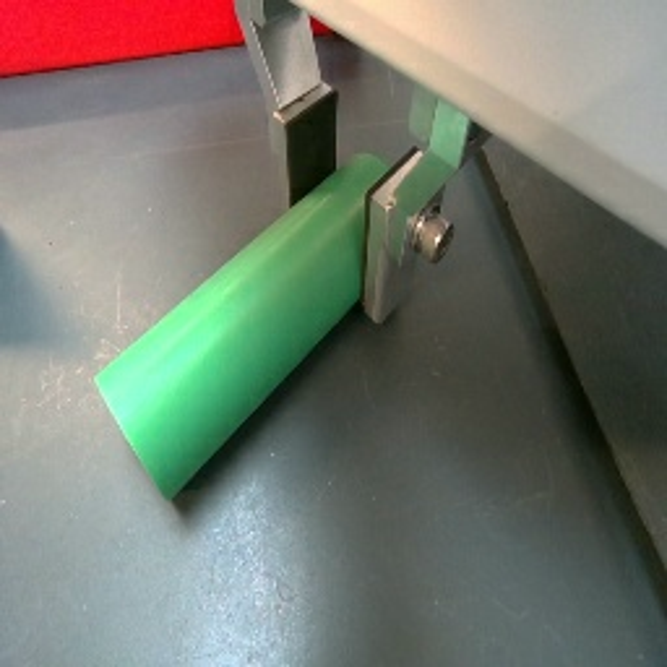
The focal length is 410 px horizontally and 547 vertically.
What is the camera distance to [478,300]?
15.2cm

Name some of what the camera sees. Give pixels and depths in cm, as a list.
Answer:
- peg [209, 366]: 11.6 cm

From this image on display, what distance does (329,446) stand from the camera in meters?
0.127

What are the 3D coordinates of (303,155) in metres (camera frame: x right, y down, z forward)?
(-0.008, -0.047, 0.143)

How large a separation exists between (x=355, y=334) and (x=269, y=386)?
0.113 ft

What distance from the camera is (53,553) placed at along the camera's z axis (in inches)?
4.42

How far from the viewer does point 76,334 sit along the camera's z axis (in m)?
0.143

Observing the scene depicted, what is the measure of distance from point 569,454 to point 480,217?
8.0 centimetres

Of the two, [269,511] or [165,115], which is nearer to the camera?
[269,511]

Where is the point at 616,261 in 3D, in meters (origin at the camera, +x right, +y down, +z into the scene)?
(0.093, -0.017, 0.130)

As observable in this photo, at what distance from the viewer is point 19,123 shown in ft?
0.631

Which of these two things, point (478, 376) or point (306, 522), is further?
point (478, 376)

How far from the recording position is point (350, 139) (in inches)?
7.57

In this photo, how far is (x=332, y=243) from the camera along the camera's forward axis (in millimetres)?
133

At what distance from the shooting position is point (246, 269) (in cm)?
12.6

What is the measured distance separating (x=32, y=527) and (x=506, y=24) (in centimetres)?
14.6

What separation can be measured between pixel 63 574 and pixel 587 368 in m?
0.162

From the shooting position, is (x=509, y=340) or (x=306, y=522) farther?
(x=509, y=340)
